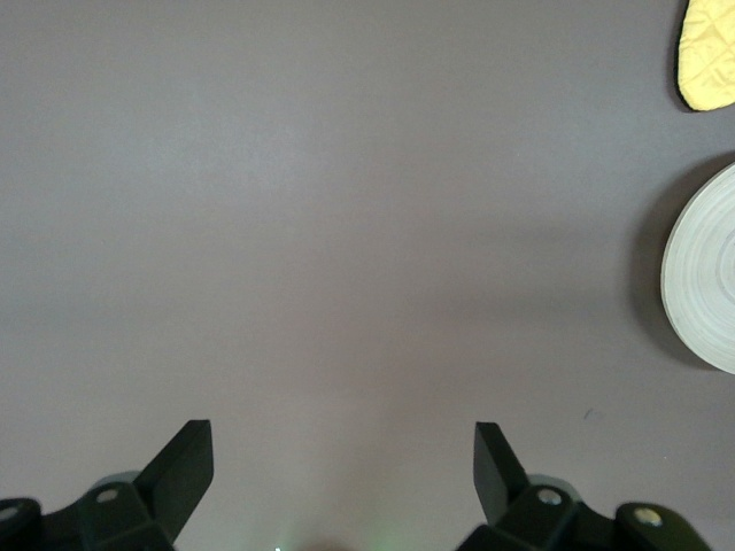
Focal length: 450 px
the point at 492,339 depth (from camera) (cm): 61.7
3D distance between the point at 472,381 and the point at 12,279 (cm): 66.0
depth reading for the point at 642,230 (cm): 58.3
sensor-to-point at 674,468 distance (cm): 65.3
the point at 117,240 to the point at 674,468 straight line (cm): 86.2
